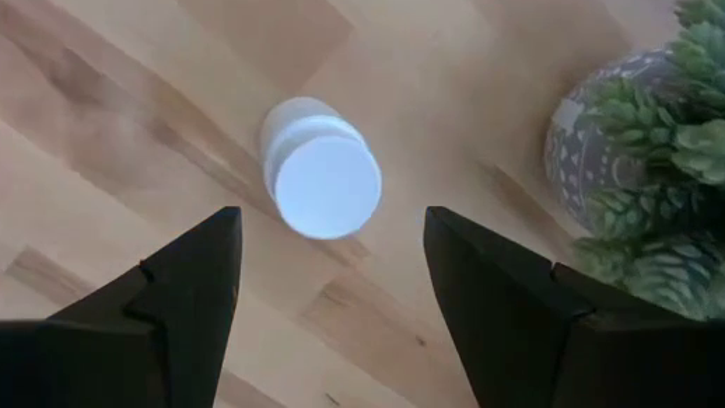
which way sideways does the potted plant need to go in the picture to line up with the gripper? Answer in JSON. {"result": "left"}
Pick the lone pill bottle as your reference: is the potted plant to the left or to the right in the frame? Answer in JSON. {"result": "right"}
